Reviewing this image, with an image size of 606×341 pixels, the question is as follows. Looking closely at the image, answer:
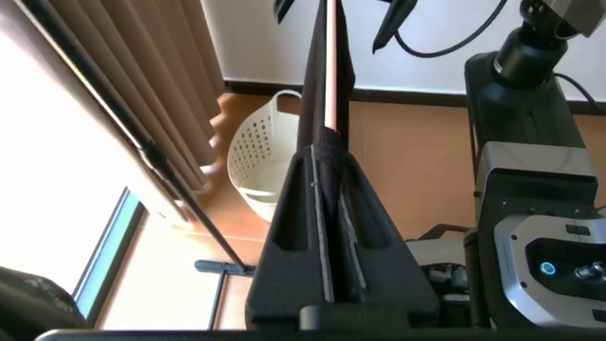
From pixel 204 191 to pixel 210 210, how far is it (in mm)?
108

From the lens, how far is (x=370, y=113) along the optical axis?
5.323 ft

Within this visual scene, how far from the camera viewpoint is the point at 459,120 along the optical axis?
5.060 ft

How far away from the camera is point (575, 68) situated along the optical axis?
132.8 cm

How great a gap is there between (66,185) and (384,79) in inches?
57.22

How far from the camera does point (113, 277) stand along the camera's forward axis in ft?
4.03

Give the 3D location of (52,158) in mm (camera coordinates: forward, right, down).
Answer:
(1038, -852, -40)

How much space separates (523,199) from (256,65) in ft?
4.59

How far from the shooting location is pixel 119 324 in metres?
1.13

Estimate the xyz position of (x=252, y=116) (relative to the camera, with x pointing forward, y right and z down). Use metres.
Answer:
(1.208, -0.190, -0.211)

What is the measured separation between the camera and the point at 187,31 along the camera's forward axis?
118.8cm

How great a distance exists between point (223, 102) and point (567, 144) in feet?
5.11

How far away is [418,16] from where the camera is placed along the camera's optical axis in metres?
1.26

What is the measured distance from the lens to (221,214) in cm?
136.2

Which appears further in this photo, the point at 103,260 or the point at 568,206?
the point at 103,260

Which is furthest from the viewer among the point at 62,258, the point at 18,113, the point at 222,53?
the point at 222,53

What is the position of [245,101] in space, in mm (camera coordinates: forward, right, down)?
(1720, -308, -385)

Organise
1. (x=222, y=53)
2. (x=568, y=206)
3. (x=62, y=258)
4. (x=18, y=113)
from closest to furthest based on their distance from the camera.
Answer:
(x=568, y=206), (x=18, y=113), (x=62, y=258), (x=222, y=53)

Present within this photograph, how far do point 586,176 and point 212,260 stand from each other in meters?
1.16

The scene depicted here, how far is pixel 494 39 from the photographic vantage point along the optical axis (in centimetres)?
129.0

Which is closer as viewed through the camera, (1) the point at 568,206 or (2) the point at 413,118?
(1) the point at 568,206

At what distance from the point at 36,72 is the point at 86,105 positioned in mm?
110

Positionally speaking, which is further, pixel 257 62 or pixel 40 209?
pixel 257 62
